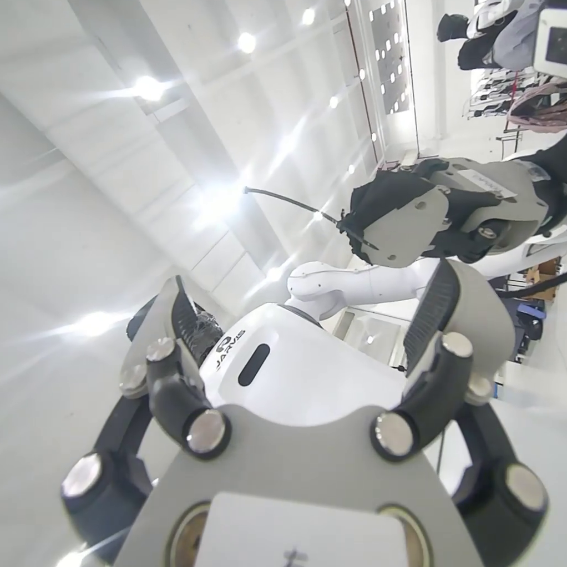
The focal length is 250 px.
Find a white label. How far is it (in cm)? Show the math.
Position in the image: (247, 531)
Edge pixels: (204, 530), (403, 530)
Size in pixels = 403 - 204 = 199 px
Real size ≈ 3.7 cm
Depth = focal length * real size / size in pixels = 250 * 3.7 / 199 = 4.6 cm
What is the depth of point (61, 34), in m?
3.314
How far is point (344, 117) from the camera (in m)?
6.492
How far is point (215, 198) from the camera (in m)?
4.930
